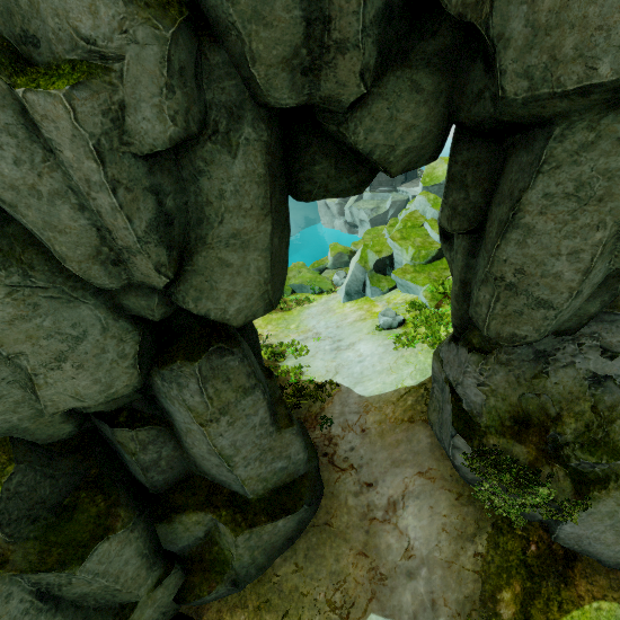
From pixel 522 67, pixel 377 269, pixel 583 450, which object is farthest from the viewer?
pixel 377 269

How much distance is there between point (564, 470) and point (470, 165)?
21.2ft

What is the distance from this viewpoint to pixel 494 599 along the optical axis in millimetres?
8368

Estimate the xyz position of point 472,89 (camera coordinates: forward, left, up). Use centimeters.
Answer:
(502, -222, 299)

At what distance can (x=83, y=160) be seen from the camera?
4.18 m

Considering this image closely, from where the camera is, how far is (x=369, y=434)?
1214 cm

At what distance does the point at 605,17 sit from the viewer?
3375 millimetres

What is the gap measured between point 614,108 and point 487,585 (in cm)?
1001

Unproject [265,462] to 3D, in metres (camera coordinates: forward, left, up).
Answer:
(9.88, 1.23, -4.27)

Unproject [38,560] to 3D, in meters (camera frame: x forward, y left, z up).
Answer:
(6.93, 5.33, -4.95)

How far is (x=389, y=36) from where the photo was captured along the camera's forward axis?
4433 mm

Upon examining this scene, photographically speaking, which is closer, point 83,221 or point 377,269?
point 83,221

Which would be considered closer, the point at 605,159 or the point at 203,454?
the point at 605,159

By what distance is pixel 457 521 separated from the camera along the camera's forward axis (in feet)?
29.3

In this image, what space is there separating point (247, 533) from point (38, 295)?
7794 mm

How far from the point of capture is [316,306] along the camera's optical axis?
24467 mm

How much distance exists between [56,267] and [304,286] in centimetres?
2168

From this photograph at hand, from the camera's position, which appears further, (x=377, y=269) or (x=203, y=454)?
(x=377, y=269)

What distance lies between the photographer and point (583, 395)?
7.42 m

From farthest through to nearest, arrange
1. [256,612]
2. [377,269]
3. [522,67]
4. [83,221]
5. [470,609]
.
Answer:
1. [377,269]
2. [256,612]
3. [470,609]
4. [83,221]
5. [522,67]

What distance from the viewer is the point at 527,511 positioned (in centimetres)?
772

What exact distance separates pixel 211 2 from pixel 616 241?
5.89 meters

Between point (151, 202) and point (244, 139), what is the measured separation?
60.4 inches
